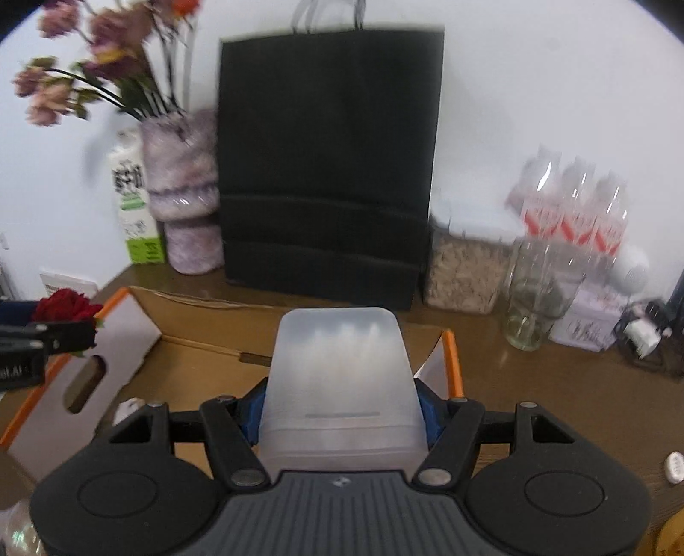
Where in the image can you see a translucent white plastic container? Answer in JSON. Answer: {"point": [342, 385]}
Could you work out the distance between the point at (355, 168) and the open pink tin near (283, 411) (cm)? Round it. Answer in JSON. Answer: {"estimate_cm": null}
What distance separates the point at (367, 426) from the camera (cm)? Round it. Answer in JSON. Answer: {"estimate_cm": 9}
